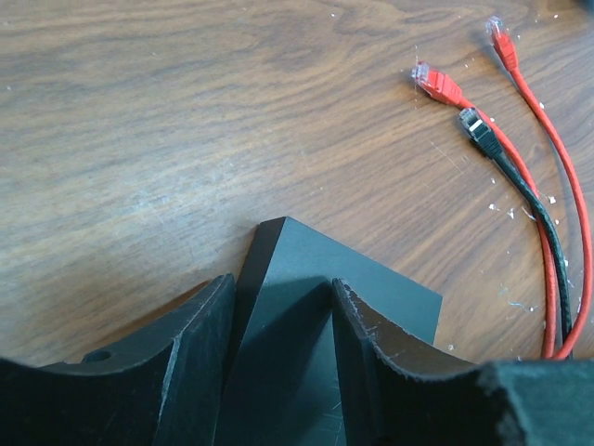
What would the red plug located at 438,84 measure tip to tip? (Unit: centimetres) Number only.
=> 3.9
